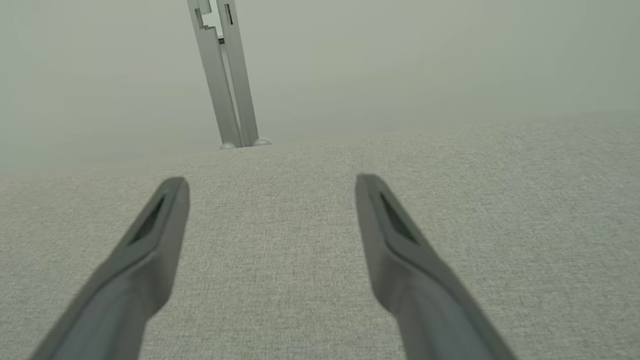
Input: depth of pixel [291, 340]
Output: roughly 25cm
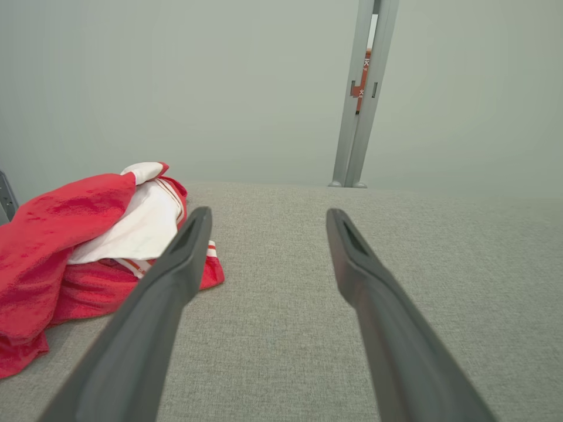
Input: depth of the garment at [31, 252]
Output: roughly 20cm
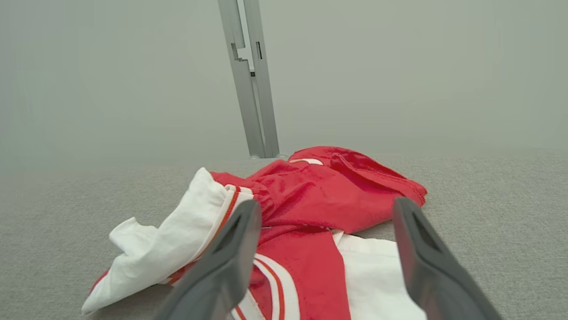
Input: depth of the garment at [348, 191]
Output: roughly 31cm
